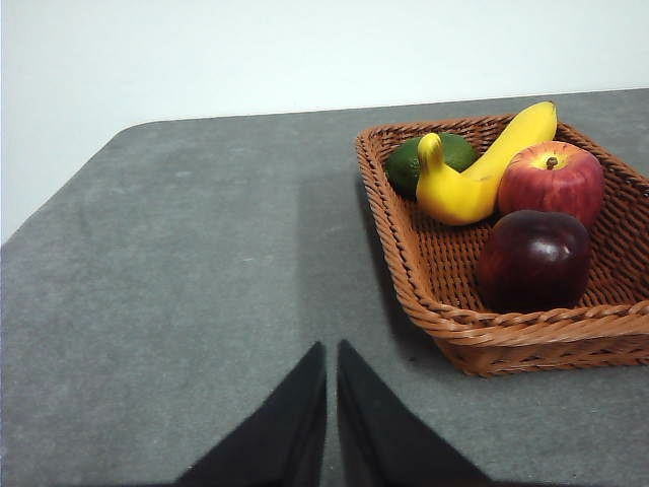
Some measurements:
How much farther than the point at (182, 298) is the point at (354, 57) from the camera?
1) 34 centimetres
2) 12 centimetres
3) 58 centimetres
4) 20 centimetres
1
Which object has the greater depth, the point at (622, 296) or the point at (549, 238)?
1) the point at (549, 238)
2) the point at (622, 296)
2
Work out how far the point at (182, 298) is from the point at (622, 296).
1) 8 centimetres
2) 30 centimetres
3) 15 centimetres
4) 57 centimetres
2
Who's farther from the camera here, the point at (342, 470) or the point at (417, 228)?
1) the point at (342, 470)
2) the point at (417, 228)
2
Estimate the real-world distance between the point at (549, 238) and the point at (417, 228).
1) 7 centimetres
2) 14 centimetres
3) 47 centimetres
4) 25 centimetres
2
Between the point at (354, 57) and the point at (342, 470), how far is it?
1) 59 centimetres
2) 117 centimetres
1
